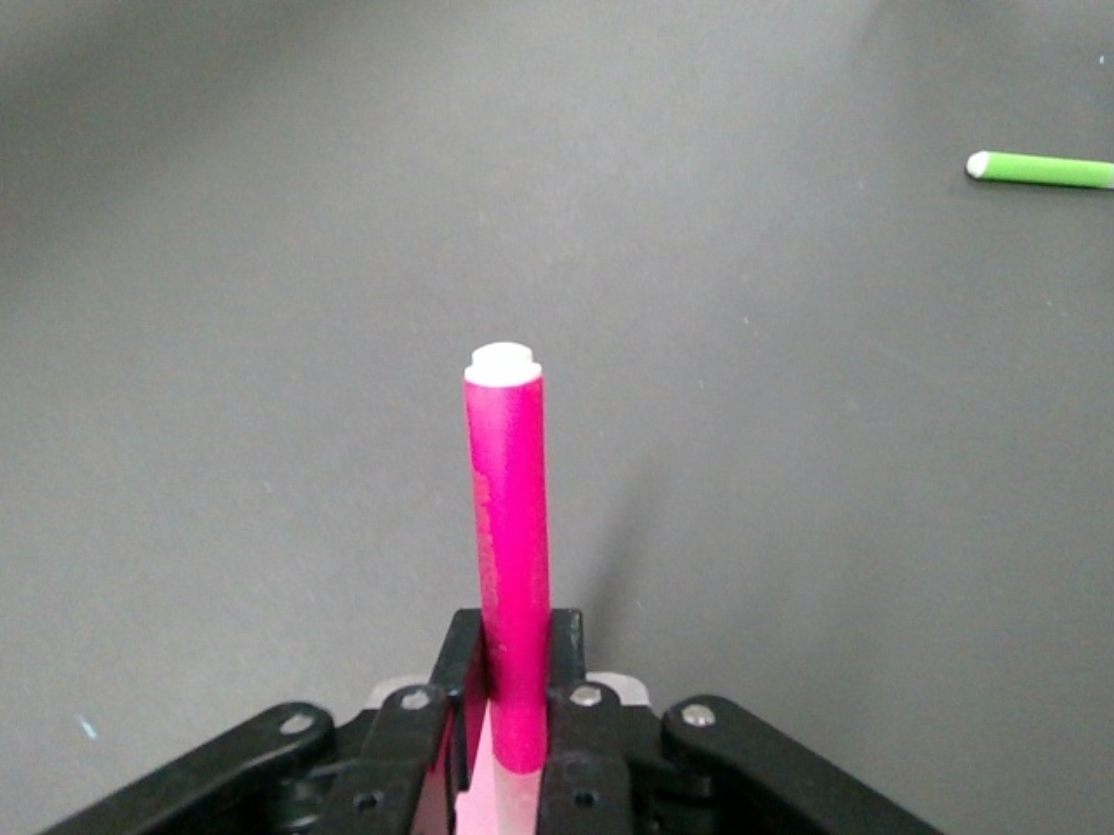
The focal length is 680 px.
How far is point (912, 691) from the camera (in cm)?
29.9
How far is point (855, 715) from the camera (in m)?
0.292
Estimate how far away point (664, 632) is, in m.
0.295
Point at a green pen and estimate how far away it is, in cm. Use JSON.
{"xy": [987, 164], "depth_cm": 42.8}
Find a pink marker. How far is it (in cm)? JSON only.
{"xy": [505, 374], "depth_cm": 12.1}
